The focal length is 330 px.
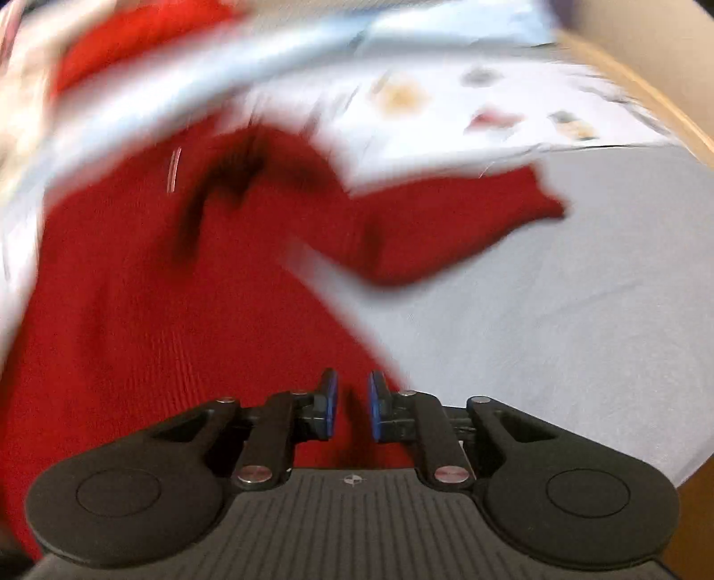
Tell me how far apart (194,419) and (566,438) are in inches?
3.71

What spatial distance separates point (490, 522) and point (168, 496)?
0.186 ft

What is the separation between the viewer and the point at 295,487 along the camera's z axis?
0.178ft

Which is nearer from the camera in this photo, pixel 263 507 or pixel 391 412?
pixel 263 507

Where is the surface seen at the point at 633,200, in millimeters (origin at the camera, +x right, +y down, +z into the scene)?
(342, -125, 290)

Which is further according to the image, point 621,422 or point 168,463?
point 621,422

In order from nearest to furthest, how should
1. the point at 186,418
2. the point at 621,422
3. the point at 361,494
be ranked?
1. the point at 361,494
2. the point at 186,418
3. the point at 621,422

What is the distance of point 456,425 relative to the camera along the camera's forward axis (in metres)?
0.083

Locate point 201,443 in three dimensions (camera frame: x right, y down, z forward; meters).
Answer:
(-0.035, 0.032, 0.065)

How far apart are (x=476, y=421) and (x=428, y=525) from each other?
4.2 cm

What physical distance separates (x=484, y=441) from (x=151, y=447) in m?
0.079

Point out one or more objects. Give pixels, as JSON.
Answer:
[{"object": "red garment", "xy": [187, 312]}]

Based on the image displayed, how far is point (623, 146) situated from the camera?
34.9cm

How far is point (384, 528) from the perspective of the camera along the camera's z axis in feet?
0.146

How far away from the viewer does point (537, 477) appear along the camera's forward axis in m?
0.052

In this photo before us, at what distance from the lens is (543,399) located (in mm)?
206

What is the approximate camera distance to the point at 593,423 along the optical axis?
0.187m

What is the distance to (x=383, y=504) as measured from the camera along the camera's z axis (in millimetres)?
50
